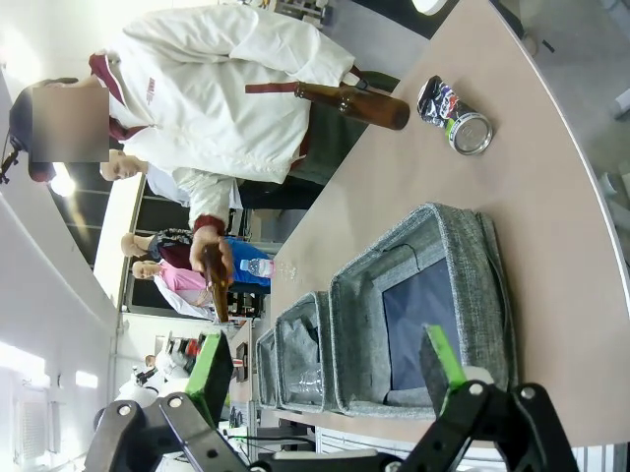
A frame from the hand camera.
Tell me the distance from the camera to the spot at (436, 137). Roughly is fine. Approx. 49 centimetres.
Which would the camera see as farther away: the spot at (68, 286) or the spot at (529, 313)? The spot at (68, 286).
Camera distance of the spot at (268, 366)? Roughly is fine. Approx. 110 centimetres.
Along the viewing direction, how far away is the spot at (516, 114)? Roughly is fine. Approx. 35 centimetres.
